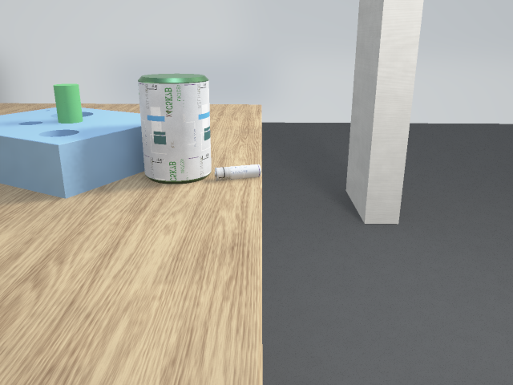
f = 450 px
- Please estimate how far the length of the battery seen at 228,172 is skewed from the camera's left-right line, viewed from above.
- approx. 18 deg
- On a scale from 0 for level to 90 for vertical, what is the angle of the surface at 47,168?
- approx. 90 deg
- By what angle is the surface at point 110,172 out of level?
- approx. 90 deg
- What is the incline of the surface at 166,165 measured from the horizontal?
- approx. 90 deg
